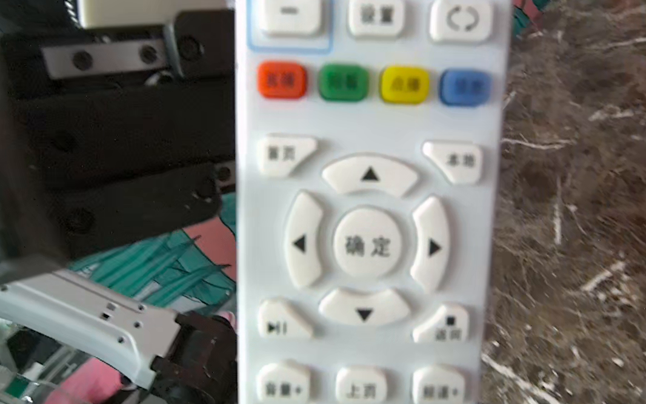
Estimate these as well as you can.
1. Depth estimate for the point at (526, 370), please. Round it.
About 32 centimeters.
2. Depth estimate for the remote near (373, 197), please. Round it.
About 7 centimeters.
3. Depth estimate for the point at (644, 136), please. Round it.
About 38 centimeters.
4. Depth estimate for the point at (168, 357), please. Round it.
About 42 centimeters.
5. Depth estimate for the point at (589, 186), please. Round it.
About 39 centimeters.
